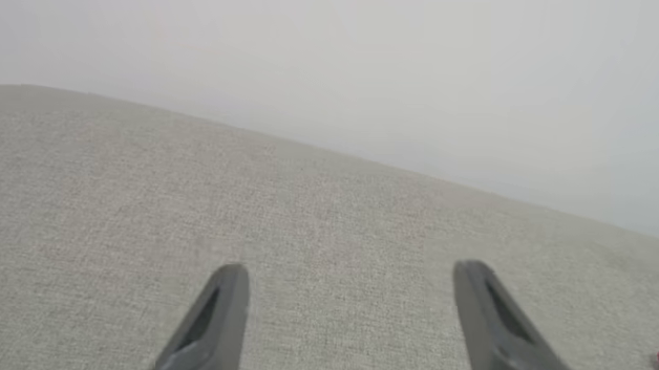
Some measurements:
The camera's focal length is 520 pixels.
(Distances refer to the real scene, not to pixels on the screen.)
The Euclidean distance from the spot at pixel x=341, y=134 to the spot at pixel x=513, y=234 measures 28 cm.
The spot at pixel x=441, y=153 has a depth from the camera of 64 cm.
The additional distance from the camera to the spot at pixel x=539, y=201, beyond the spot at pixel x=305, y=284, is 38 cm.
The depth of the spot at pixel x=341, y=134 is 63 cm.
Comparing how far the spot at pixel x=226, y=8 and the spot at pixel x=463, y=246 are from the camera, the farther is the spot at pixel x=226, y=8.
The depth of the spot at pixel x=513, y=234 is 39 cm.
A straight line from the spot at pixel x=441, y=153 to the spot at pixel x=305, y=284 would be 40 cm long.
